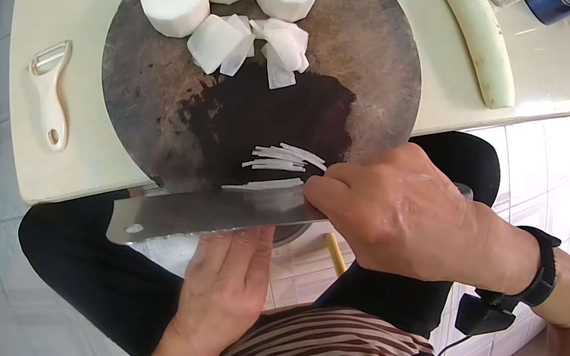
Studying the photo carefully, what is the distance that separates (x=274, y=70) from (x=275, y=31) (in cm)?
3.5

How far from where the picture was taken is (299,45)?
251 millimetres

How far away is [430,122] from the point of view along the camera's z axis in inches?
13.43

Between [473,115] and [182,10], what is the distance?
36.5 cm

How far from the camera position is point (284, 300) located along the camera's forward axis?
80.8cm

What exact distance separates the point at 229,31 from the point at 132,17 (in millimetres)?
101

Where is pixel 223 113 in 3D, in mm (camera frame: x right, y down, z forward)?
(-52, -56, 256)

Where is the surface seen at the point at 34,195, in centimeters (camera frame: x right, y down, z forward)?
(-28.3, 1.8, 26.3)

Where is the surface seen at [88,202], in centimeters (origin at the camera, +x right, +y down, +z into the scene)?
(-22.9, 2.9, 30.5)

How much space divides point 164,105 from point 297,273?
662 mm

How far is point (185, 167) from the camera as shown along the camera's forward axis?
0.829 ft

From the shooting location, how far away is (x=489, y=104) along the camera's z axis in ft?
1.07

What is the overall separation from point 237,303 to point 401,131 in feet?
0.71

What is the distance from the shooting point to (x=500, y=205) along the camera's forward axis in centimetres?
93.6

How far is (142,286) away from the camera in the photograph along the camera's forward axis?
33.7 centimetres

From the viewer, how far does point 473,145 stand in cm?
34.3

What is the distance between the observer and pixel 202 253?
232mm

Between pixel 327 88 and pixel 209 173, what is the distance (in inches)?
5.13
